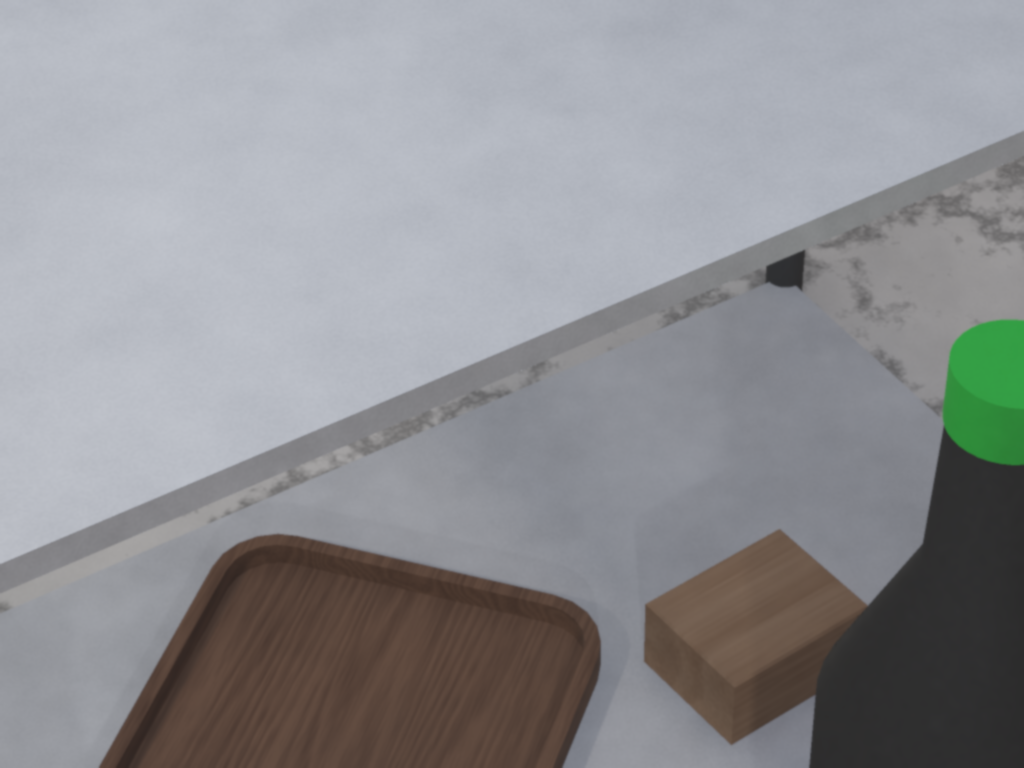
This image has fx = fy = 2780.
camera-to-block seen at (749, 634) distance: 91.6 centimetres.
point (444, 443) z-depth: 103.0 centimetres.
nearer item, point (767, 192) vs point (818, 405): Point (767, 192).
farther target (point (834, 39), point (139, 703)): Point (139, 703).
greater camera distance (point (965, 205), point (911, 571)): Point (965, 205).
